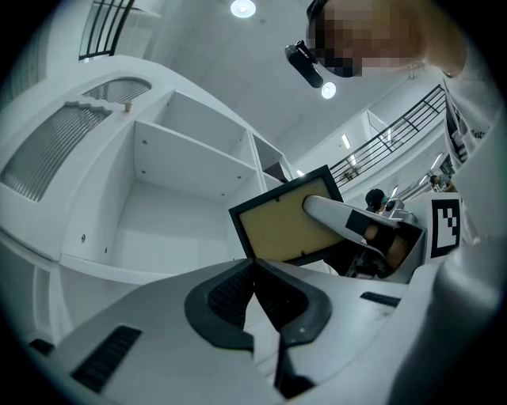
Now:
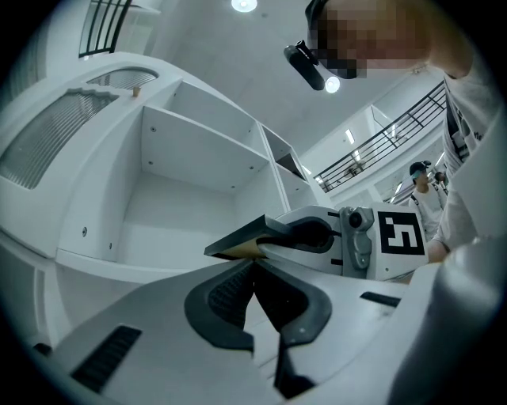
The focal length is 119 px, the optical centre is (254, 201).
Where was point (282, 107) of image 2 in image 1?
[278, 112]
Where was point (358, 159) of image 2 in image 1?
[354, 163]
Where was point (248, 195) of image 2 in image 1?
[236, 203]
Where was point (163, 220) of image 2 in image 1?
[155, 226]
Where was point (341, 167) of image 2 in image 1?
[336, 171]
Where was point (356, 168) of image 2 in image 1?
[352, 172]
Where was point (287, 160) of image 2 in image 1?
[275, 169]
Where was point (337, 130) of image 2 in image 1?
[332, 135]
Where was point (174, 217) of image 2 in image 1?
[166, 223]
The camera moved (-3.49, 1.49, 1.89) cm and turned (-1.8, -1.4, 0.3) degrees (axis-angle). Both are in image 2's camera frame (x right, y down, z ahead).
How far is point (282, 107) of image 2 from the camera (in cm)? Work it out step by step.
Match in image 1: (278, 112)
Lens distortion: too large to triangulate
Estimated depth ≈ 335.9 cm
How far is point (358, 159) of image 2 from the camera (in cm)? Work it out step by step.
Match in image 1: (354, 163)
Lens distortion: too large to triangulate
Estimated depth ≈ 316.9 cm
